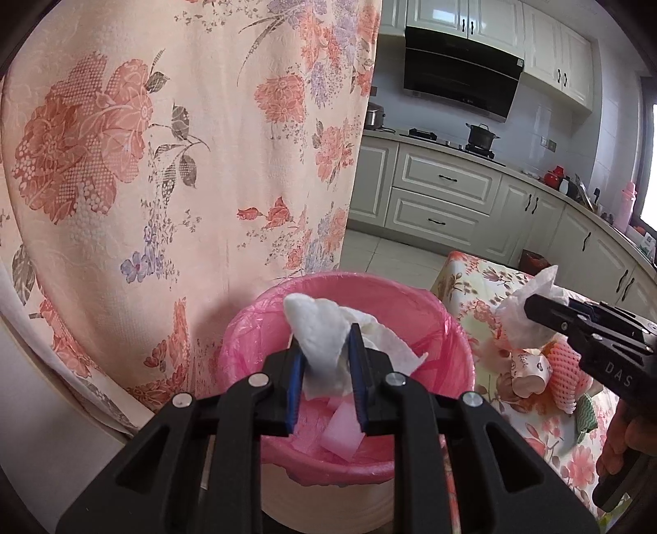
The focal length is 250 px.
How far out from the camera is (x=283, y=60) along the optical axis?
8.32 inches

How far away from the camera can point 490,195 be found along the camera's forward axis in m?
1.391

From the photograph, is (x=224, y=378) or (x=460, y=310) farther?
(x=460, y=310)

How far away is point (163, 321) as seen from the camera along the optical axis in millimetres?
157

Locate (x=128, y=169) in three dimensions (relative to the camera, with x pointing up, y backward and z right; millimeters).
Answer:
(58, -102, -113)

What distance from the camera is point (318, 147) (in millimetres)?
401

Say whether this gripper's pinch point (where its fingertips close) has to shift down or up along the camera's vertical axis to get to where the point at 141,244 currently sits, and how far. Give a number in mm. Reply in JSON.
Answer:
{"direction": "up", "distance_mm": 51}

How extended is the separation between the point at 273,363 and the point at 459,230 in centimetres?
182.0

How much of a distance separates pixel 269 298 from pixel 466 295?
0.347 meters

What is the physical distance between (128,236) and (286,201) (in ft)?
0.775

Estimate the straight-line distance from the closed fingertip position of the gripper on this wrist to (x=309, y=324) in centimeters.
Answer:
2.6

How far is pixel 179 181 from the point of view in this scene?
0.179 meters

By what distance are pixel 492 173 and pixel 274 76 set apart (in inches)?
64.71

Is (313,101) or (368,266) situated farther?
(368,266)

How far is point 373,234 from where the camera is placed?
1889 mm

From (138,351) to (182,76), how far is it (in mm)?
209

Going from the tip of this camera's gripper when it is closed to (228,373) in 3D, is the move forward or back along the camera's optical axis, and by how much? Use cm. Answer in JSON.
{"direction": "forward", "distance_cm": 5.1}

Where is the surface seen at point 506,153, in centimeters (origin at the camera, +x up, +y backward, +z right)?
(98.3, -155.3, 149.9)

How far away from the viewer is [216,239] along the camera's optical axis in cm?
25.0

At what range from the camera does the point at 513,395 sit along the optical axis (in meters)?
0.242

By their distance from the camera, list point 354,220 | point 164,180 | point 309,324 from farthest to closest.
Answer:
point 354,220
point 164,180
point 309,324

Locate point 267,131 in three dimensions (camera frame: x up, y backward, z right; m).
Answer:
(0.161, -0.256, -0.069)

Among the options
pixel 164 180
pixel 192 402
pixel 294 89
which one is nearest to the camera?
pixel 192 402

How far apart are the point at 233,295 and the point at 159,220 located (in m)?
0.162

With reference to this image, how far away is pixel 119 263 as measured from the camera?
0.367 feet

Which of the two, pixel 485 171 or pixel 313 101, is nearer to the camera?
pixel 313 101

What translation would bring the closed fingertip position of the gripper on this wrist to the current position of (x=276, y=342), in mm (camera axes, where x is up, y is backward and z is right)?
(-53, -164, -61)
